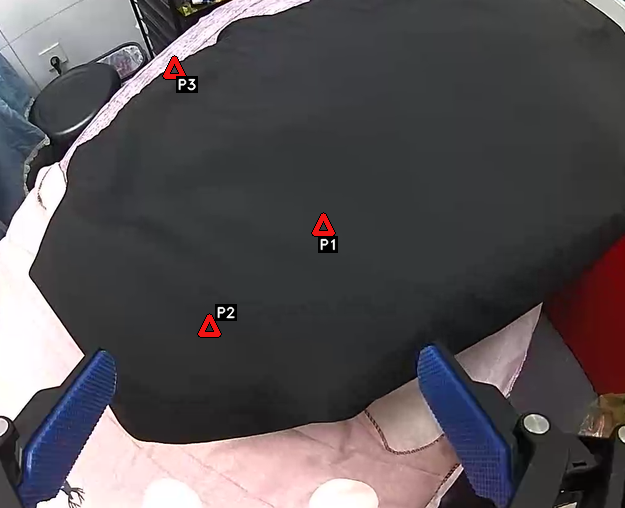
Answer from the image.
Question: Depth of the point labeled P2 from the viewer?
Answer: The depth is 20.4 centimeters.

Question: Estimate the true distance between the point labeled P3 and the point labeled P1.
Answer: Roughly 24.3 centimeters in a straight line.

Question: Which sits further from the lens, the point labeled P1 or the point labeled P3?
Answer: The point labeled P3 is more distant.

